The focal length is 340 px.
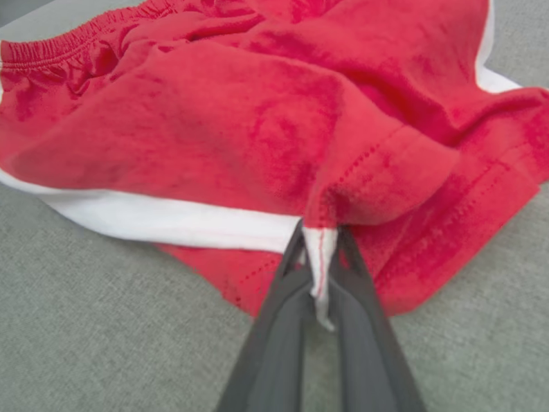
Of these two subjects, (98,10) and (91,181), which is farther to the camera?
(98,10)

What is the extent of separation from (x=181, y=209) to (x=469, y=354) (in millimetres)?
109

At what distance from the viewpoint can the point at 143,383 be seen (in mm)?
116

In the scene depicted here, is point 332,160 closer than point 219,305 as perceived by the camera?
Yes

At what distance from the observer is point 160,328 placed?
125 mm

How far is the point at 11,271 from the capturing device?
162 mm

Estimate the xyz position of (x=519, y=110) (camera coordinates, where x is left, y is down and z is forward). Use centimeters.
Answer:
(-9.7, -3.8, 12.1)

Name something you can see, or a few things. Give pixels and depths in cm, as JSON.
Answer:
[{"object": "shorts", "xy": [244, 120], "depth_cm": 11.1}]

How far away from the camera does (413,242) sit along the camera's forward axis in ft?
0.34

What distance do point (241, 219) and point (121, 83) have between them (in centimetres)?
6.4

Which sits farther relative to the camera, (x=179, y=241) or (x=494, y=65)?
(x=494, y=65)

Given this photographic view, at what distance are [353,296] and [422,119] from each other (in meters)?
0.08

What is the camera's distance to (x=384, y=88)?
0.383 ft

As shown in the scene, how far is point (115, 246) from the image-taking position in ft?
0.50

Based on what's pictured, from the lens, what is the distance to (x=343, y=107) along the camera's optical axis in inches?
3.73

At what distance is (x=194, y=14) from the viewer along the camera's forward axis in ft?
0.64

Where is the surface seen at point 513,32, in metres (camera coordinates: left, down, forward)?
(-0.146, -0.107, 0.186)

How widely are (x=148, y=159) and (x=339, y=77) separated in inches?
2.92
